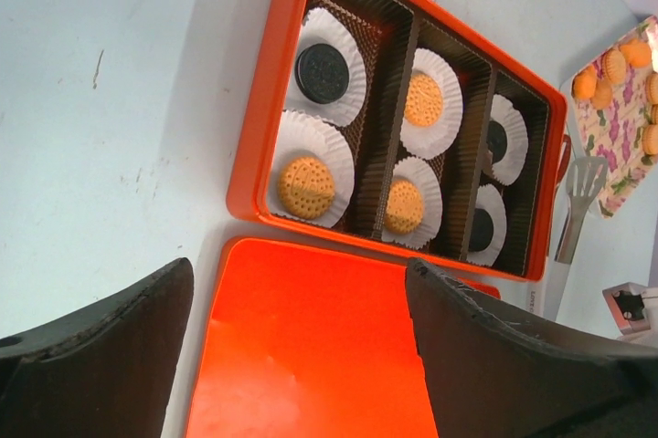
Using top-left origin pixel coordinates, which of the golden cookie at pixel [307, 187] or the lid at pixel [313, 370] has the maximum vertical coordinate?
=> the lid
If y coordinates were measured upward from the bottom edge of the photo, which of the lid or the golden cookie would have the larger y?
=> the golden cookie
